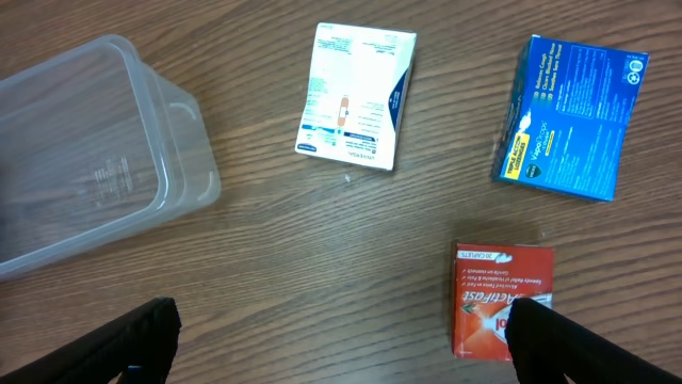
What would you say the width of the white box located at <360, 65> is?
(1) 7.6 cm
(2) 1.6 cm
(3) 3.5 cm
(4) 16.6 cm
1
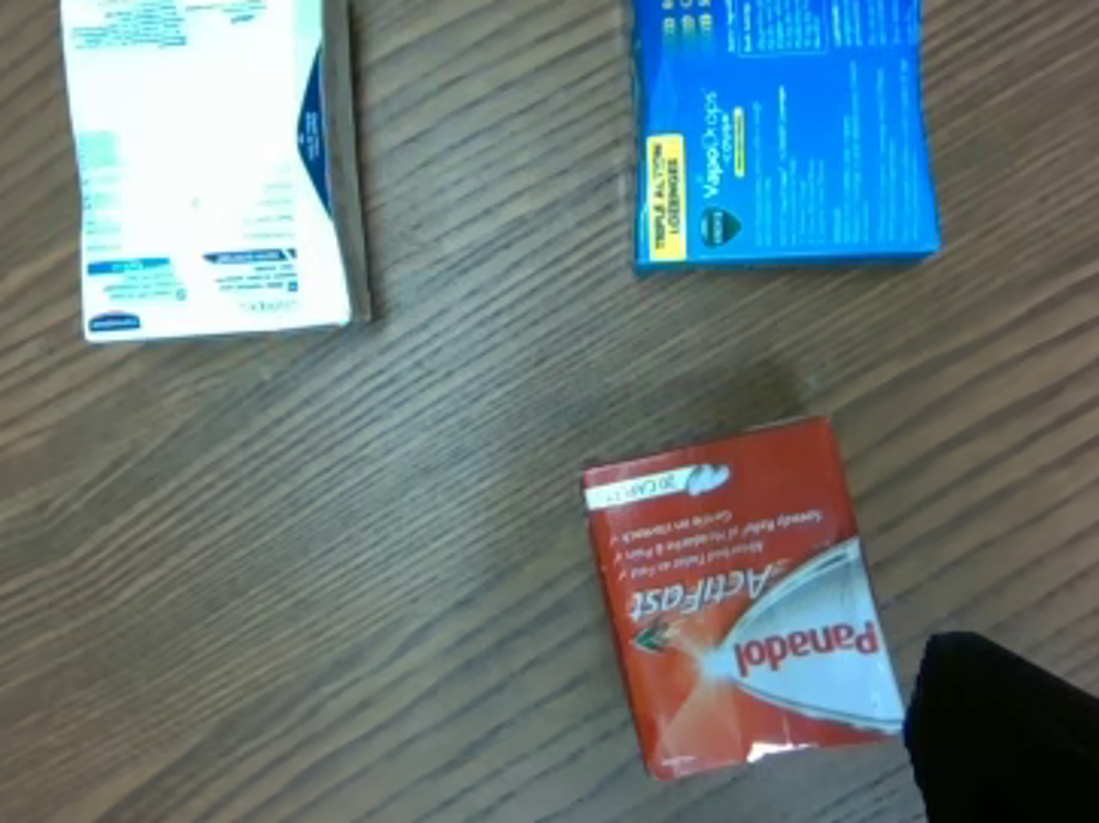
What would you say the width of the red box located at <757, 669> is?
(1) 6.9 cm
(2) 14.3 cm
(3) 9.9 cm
1
